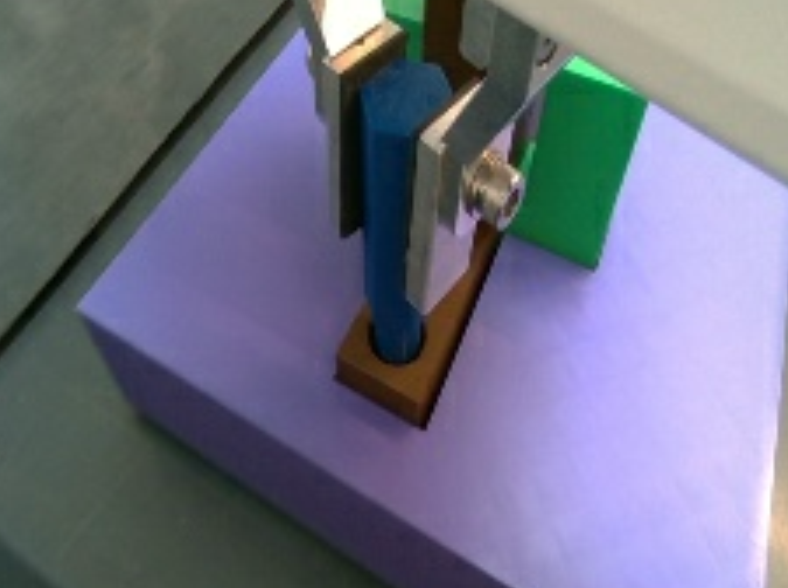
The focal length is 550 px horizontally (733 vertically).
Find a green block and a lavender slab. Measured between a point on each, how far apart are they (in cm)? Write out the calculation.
Green block: pixel (579, 162), depth: about 17.8 cm
Lavender slab: pixel (583, 498), depth: about 16.1 cm
Gap across the image: about 7.9 cm
Depth gap = 17.8 - 16.1 = 1.7 cm
Straight-line distance = sqrt(gap across the image^2 + depth gap^2) = sqrt(7.9^2 + 1.7^2) = 8.1 cm
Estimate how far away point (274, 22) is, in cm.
38.5
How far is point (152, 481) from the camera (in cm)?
22.9
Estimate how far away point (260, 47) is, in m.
0.371
